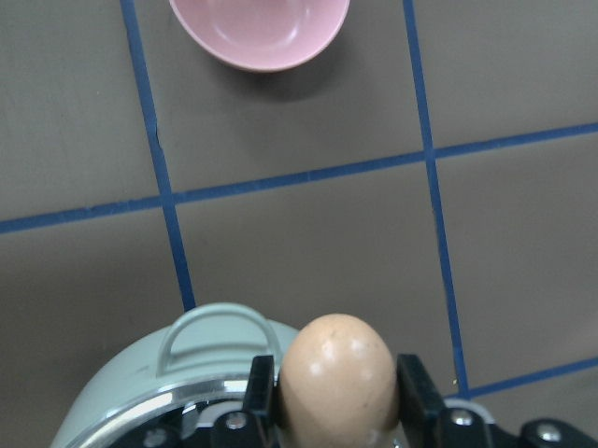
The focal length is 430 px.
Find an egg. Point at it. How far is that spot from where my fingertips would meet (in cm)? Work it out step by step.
Where the fingertips would meet: pixel (334, 380), depth ≈ 16.0 cm
Egg: pixel (337, 387), depth ≈ 13.4 cm
Ahead = object depth − fingertip depth = 13.4 − 16.0 = -2.6 cm
Right of the fingertips ≈ -0.1 cm
Down from the fingertips ≈ -0.7 cm
Distance = √(ahead² + right² + down²) = √((-2.6)² + (-0.1)² + (-0.7)²) = 2.7 cm
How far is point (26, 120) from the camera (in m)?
0.332
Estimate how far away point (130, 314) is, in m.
0.355
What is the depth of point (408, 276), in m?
0.404
